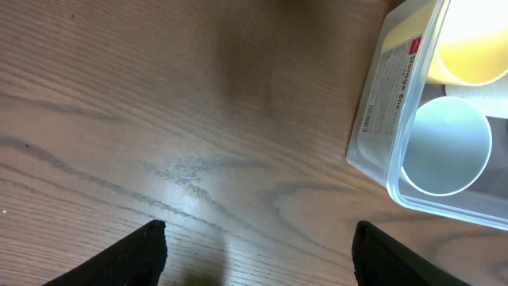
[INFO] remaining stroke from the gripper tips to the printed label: 13 centimeters
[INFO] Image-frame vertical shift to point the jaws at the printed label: up
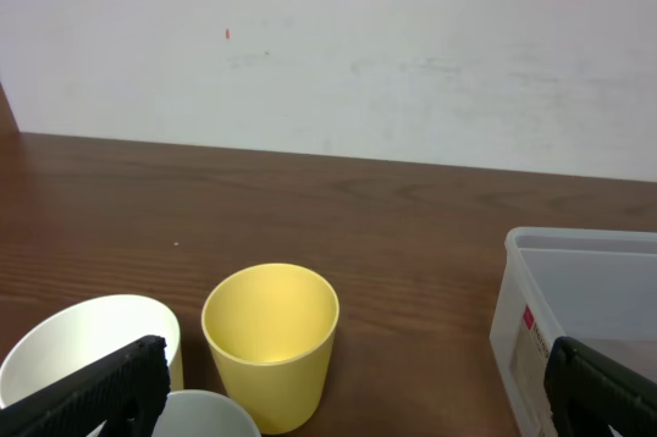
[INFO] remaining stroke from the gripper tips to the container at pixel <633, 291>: 18 centimeters
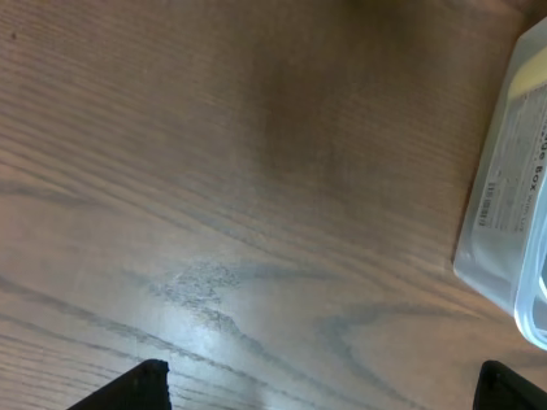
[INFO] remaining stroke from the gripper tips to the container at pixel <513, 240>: 11 centimeters
